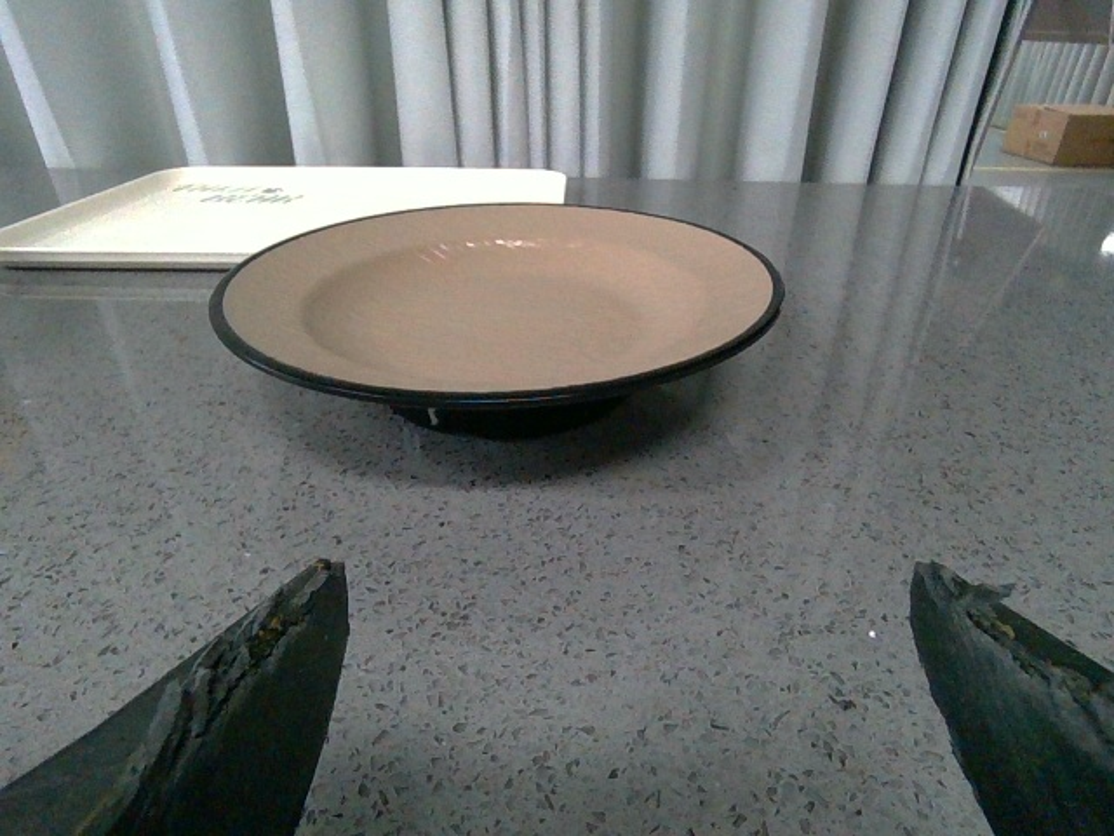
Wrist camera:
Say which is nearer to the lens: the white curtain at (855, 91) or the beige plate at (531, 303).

the beige plate

